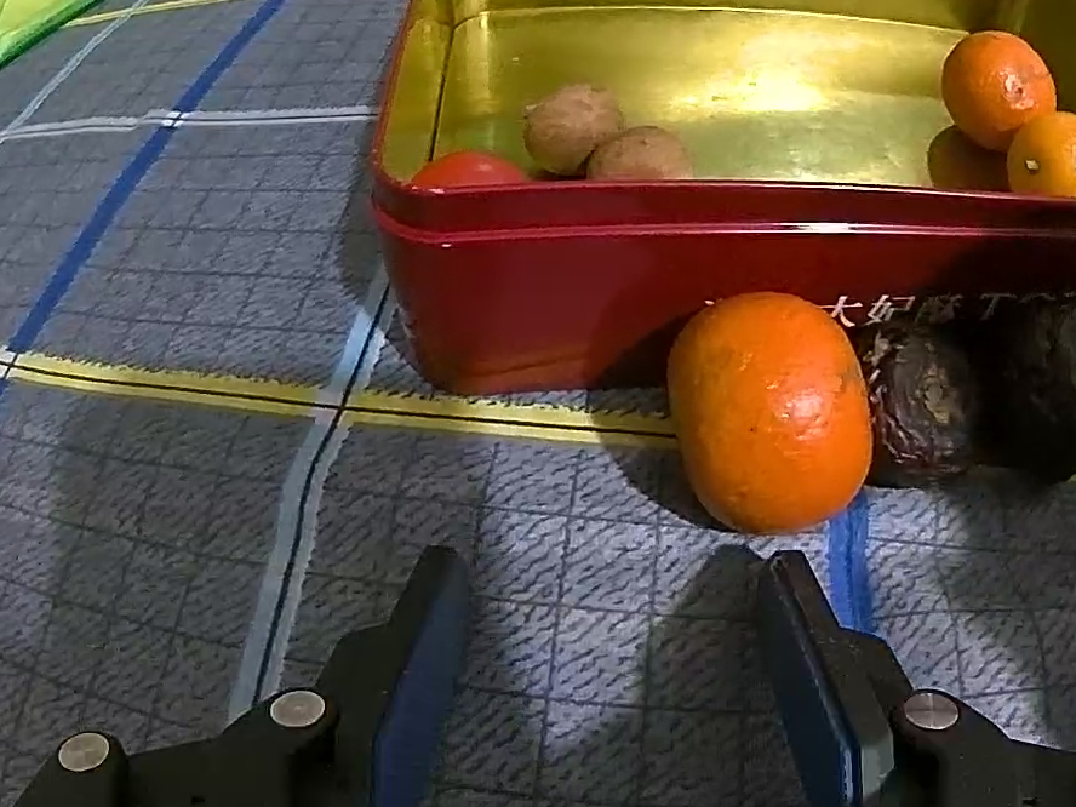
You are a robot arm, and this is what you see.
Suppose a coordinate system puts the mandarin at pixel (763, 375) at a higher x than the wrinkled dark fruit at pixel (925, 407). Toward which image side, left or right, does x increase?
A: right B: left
B
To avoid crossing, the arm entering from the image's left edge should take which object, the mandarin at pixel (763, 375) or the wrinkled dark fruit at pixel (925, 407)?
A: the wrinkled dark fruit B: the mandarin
B
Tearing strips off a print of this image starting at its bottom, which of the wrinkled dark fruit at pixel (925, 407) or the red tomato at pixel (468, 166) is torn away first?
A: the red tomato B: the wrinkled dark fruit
B
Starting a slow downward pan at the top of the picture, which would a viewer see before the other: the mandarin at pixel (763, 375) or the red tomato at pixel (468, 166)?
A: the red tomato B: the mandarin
A
